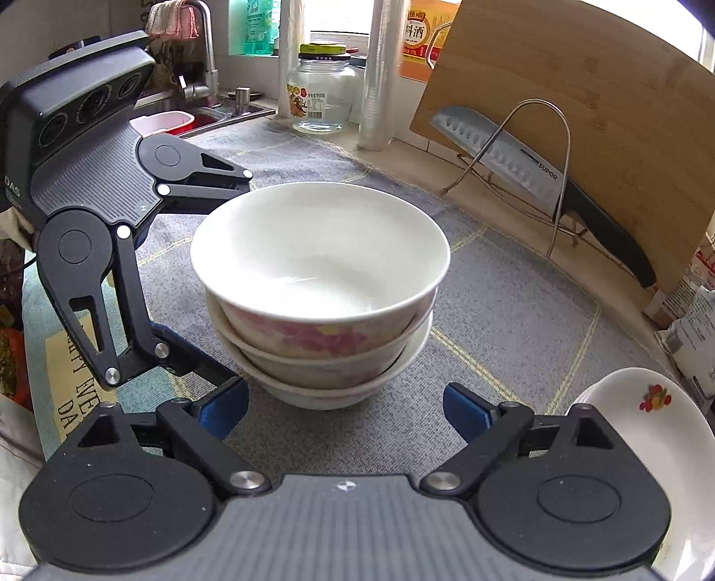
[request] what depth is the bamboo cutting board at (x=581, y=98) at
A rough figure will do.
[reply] 22 centimetres
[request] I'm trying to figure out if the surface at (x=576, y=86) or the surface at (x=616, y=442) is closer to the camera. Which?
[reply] The surface at (x=616, y=442)
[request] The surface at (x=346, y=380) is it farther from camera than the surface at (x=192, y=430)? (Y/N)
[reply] Y
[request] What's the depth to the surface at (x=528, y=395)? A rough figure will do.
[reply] 19 centimetres
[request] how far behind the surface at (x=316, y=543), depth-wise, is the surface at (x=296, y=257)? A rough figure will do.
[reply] 15 centimetres
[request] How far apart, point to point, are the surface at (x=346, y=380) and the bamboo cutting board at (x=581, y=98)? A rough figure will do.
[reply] 35 centimetres
